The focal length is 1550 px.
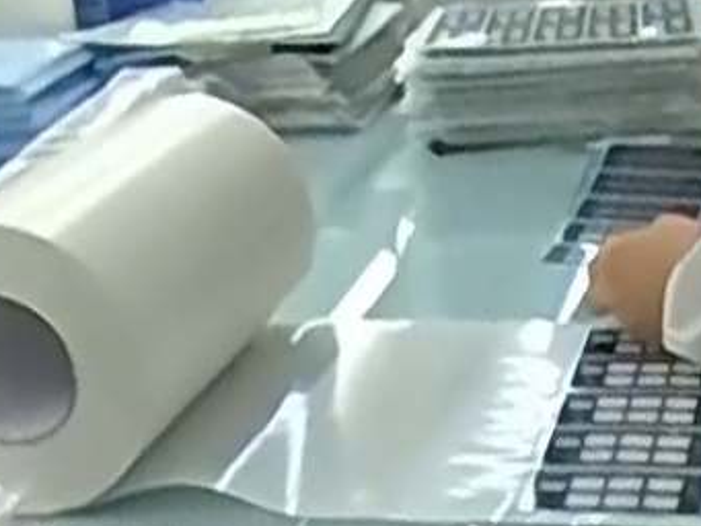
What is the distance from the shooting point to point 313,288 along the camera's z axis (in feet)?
5.47

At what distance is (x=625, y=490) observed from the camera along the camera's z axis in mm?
763

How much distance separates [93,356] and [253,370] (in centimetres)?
27.3

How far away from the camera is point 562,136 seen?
146.2 centimetres

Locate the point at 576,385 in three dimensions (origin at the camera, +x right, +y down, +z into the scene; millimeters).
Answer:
(132, 72, 898)

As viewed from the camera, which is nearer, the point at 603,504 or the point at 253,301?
the point at 603,504

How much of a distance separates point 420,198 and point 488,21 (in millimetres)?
194

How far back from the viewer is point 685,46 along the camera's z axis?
141.5cm

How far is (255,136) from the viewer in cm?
96.9

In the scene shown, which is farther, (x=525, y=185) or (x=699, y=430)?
(x=525, y=185)

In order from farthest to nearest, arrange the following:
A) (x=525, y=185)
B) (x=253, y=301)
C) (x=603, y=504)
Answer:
(x=525, y=185)
(x=253, y=301)
(x=603, y=504)

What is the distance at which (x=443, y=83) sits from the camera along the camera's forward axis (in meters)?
1.46

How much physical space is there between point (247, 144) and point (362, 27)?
33.39 inches

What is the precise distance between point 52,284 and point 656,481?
316mm

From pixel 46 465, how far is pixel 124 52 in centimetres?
85.9

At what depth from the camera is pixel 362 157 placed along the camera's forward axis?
1.55 meters

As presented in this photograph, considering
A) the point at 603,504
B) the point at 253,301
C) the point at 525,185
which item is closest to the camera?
the point at 603,504

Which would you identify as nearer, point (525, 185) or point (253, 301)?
point (253, 301)

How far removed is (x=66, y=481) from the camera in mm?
825

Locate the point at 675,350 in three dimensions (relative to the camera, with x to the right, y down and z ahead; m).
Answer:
(0.187, 0.050, 0.879)

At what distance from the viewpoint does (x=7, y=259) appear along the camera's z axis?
781 mm

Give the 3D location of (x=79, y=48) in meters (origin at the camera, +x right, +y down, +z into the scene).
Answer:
(-0.278, -0.221, 1.626)

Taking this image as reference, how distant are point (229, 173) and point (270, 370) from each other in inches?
6.94
